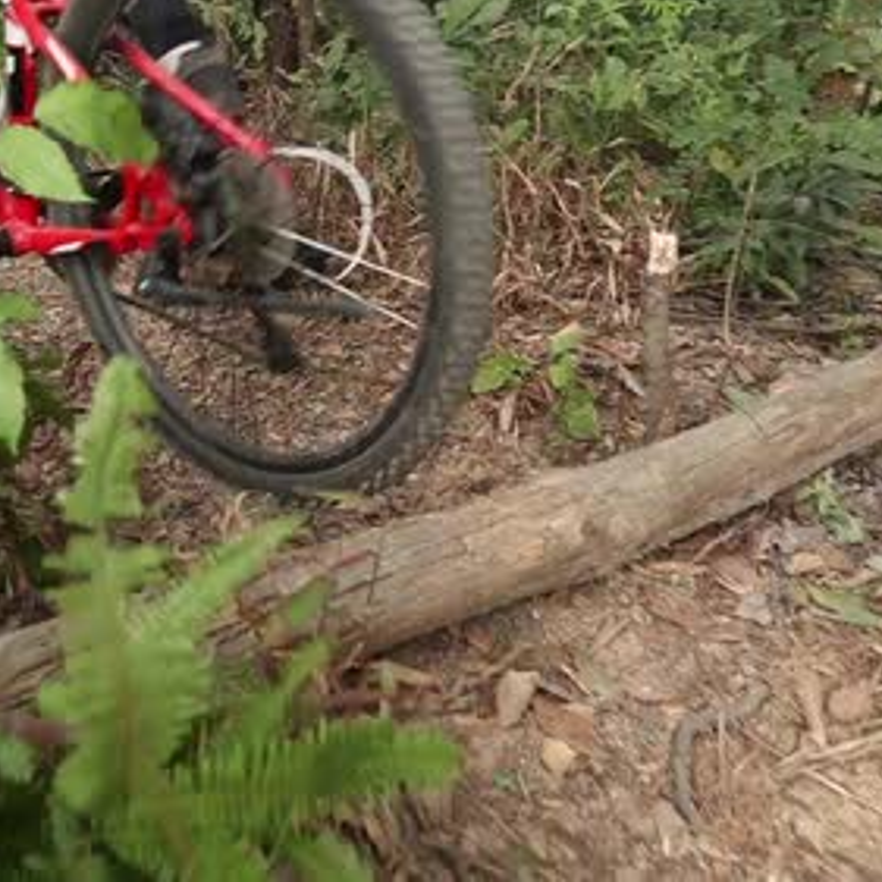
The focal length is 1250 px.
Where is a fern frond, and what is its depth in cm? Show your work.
Pixel: (312, 776)
Edges: (174, 808), (456, 748)
Span in pixels = √((456 − 174)² + (808 − 748)²) = 288 px
True span ≈ 20.8 cm
Distance from the camera = focal length × true span ÷ span in pixels = 1250 × 20.8 ÷ 288 = 90.3 cm
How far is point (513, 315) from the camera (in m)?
1.875
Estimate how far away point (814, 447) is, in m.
1.568
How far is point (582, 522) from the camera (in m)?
1.382
